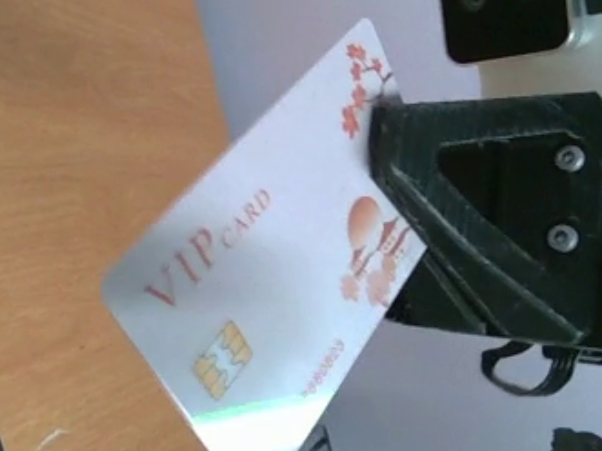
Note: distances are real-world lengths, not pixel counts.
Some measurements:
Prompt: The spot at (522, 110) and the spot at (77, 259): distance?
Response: About 37.3 centimeters

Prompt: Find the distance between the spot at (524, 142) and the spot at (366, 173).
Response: About 6.4 centimeters

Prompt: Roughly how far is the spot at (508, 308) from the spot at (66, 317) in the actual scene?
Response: About 34.8 centimeters

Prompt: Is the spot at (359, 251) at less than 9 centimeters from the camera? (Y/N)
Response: N

